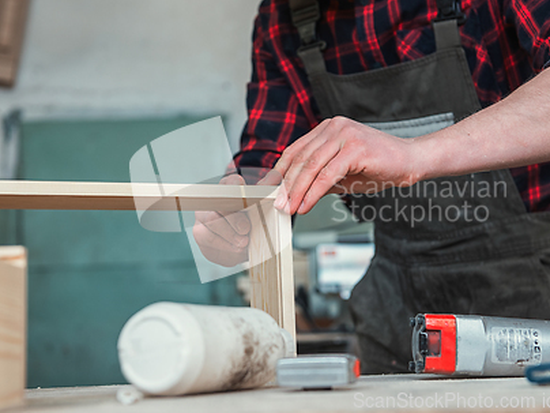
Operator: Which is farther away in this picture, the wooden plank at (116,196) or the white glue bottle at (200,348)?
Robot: The wooden plank sits farther back.
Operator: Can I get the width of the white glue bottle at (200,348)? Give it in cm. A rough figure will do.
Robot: 8 centimeters, roughly.
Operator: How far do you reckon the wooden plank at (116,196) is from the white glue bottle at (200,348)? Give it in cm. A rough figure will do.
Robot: Approximately 31 centimeters.
